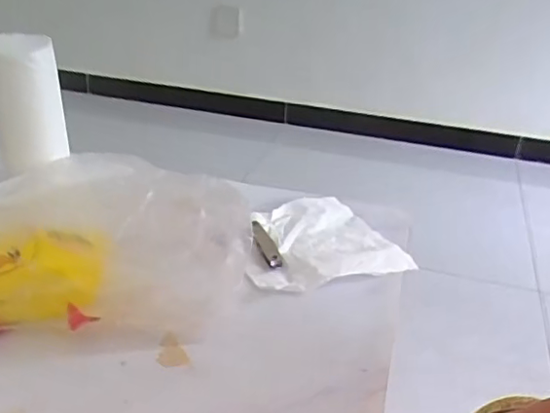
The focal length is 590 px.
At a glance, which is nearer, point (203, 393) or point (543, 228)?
point (203, 393)

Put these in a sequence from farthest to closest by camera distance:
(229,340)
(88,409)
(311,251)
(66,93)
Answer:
(66,93)
(311,251)
(229,340)
(88,409)

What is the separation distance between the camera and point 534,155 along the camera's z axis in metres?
1.329

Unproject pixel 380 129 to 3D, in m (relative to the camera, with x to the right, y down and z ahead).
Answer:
(0.236, -0.173, 1.341)

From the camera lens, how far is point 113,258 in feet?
1.392

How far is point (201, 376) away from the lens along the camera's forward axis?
402mm

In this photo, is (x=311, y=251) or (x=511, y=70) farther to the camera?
(x=511, y=70)

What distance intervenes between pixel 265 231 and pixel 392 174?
0.907m

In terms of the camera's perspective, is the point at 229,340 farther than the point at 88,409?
Yes

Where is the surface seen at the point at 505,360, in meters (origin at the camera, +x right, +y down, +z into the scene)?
(0.405, 0.272, 1.023)

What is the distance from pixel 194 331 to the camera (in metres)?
0.427

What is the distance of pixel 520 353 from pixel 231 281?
79.6cm

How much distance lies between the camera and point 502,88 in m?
1.159

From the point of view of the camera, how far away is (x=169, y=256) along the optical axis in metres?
0.425

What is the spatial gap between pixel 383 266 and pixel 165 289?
0.644ft

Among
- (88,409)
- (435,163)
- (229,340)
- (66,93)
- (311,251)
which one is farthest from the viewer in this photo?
(66,93)

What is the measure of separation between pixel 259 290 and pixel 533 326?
777 millimetres

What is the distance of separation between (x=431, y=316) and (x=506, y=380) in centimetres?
16.4

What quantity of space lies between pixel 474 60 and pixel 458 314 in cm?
45.9

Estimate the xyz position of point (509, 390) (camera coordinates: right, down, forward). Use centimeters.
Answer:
(40.5, 31.7, 100.1)

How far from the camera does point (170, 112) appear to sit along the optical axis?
1.491 m

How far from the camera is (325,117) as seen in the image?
1360 mm

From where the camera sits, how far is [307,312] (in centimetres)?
46.9
